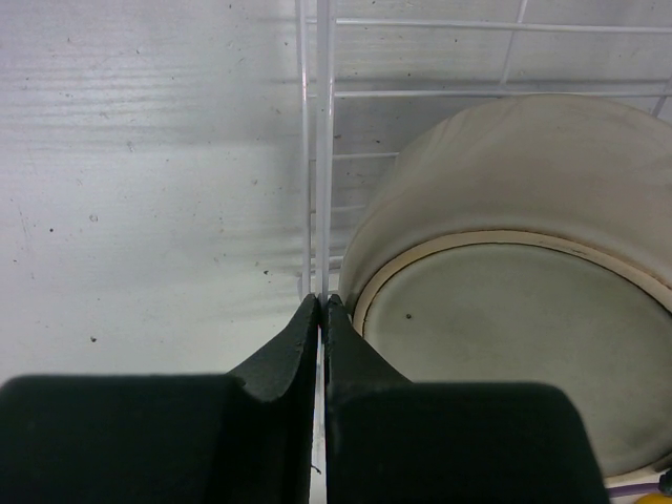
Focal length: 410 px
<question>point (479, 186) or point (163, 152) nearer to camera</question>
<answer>Point (479, 186).</answer>
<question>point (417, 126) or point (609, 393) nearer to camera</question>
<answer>Point (609, 393).</answer>
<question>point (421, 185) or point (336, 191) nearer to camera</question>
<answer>Point (421, 185).</answer>
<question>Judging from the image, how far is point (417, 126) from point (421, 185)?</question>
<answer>Roughly 107 mm.</answer>
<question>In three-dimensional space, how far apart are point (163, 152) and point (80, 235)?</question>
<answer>Roughly 68 mm.</answer>
